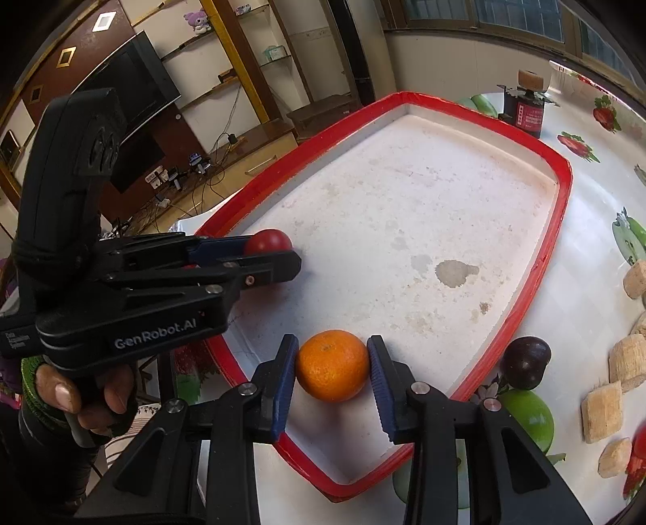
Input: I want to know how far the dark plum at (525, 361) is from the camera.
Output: 3.4 inches
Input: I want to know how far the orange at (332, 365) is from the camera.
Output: 4.0 inches
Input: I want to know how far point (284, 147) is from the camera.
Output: 59.2 inches
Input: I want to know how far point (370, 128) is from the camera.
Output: 9.0 inches
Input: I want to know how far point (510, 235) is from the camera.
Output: 5.5 inches
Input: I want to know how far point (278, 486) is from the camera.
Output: 4.0 inches
